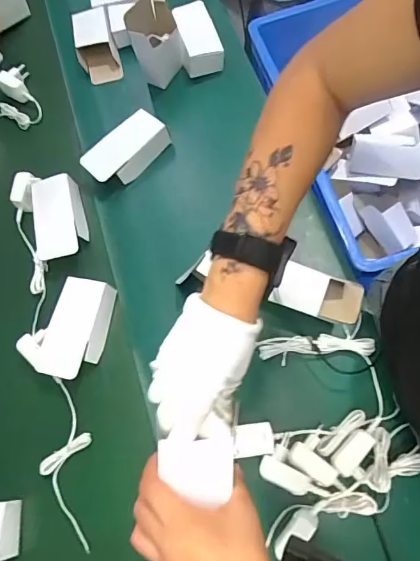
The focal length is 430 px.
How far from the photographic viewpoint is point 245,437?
55.5 cm

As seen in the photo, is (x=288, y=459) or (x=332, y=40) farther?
(x=288, y=459)

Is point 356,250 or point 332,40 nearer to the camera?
point 332,40

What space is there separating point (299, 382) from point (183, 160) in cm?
46.0

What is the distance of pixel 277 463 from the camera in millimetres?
530

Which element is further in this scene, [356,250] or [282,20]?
[282,20]

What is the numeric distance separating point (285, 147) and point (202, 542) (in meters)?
0.303

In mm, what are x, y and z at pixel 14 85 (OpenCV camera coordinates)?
(-372, -370, 815)

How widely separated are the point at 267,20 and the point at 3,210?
1.975ft

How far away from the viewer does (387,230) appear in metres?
0.892

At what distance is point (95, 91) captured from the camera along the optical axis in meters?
0.830

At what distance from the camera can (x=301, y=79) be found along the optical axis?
0.340 metres

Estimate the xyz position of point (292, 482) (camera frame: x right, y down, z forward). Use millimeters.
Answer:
(100, 245, 520)

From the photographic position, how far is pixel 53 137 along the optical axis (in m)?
0.816

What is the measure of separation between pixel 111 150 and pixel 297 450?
532mm

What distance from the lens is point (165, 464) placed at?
0.358 metres

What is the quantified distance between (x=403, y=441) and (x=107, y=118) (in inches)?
28.96

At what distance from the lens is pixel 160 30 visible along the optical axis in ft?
2.393

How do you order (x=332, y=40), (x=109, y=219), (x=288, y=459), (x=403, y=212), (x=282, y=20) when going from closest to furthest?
(x=332, y=40) < (x=288, y=459) < (x=109, y=219) < (x=282, y=20) < (x=403, y=212)

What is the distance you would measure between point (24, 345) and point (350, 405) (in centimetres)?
46.9

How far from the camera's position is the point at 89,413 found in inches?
23.47

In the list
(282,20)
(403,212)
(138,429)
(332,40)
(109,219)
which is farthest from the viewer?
(403,212)

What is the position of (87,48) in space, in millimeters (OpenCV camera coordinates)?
(-235, -447, 822)
